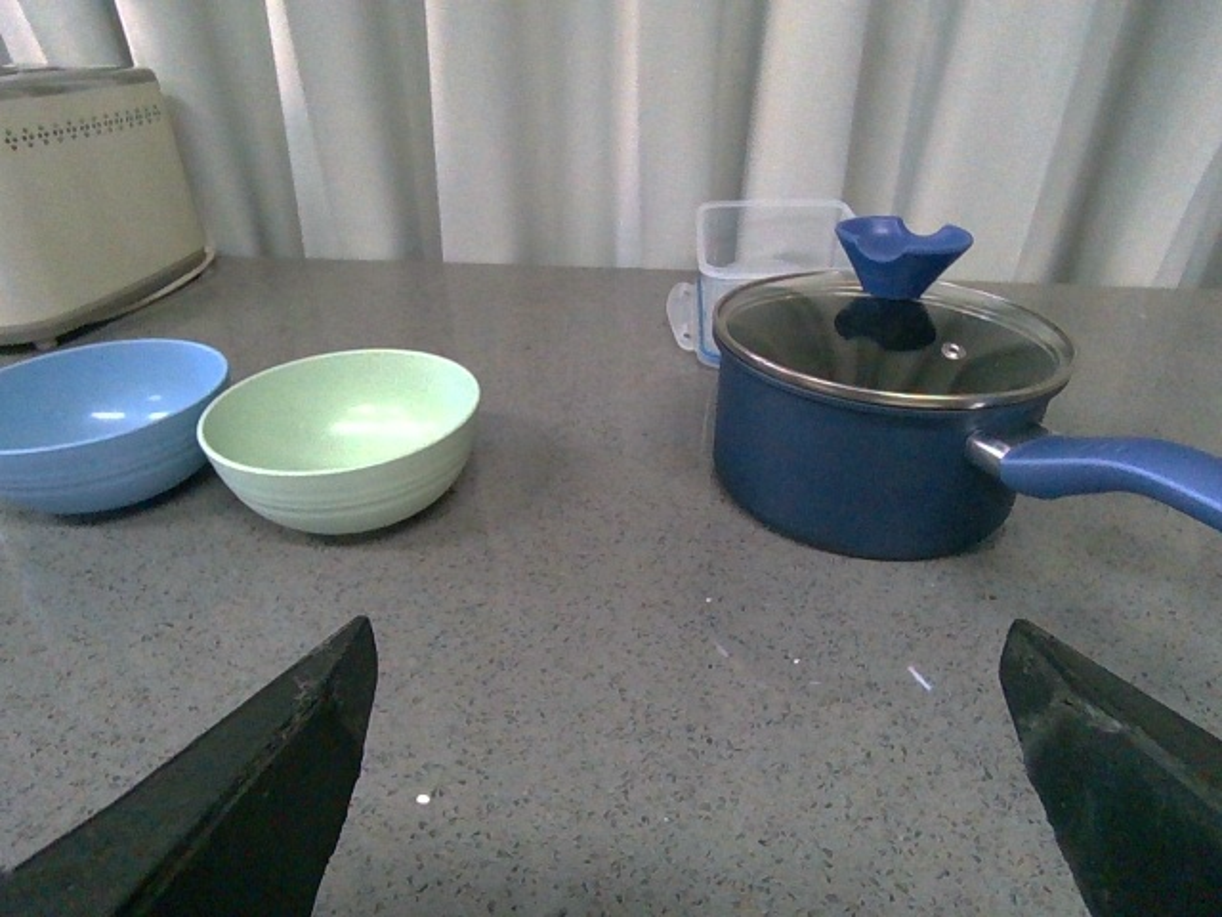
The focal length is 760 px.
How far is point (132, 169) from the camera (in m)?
0.671
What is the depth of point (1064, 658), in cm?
8.9
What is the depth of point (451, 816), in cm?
25.1
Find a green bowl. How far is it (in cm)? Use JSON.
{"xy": [337, 444], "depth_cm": 44.0}
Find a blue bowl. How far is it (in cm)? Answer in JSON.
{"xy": [100, 419], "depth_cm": 45.5}
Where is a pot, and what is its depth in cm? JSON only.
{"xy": [884, 400], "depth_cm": 31.6}
